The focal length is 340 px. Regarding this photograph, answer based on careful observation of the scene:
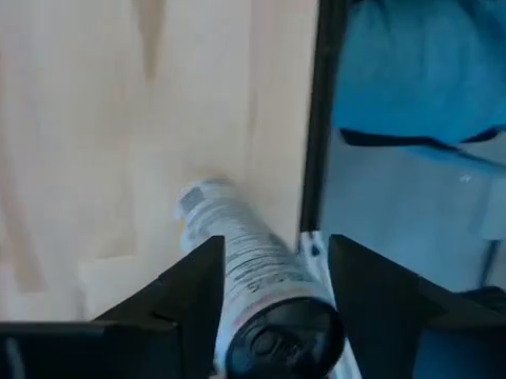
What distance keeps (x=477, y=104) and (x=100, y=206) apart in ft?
1.66

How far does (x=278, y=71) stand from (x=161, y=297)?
0.744 feet

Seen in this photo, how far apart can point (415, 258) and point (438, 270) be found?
0.15 m

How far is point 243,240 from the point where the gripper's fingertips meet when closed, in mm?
63

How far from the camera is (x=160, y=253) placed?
276mm

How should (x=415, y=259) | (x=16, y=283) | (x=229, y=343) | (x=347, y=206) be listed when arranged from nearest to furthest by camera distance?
(x=229, y=343)
(x=16, y=283)
(x=347, y=206)
(x=415, y=259)

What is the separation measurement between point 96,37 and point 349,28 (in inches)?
11.32

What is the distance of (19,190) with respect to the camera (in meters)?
0.23

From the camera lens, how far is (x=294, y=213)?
0.996ft

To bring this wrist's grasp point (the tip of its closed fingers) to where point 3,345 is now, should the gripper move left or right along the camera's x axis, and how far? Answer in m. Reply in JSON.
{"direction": "left", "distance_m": 0.035}

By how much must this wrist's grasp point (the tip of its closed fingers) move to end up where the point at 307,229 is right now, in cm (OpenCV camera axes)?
(4.1, 1.6, 20.3)

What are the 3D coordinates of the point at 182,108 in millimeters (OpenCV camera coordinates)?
(-51, -58, 247)

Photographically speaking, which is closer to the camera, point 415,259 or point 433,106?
point 433,106

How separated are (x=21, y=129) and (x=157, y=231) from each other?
115 mm

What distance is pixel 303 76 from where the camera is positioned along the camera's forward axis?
267 millimetres

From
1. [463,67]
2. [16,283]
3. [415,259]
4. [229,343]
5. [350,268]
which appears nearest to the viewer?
[350,268]

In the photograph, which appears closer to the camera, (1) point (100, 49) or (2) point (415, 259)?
(1) point (100, 49)

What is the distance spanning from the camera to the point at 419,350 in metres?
0.06

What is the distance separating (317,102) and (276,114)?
0.04 metres

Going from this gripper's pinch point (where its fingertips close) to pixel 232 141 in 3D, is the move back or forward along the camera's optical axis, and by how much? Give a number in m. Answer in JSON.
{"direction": "forward", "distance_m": 0.156}

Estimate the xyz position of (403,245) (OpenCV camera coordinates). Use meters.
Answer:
(0.564, 0.212, 1.283)

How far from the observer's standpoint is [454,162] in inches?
23.65

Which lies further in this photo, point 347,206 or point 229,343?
point 347,206

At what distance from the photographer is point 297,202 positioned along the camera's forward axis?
0.30 meters

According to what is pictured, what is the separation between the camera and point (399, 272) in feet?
0.25

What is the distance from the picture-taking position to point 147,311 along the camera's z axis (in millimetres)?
60

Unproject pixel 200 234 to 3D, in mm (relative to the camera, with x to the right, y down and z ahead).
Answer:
(-31, 26, 197)
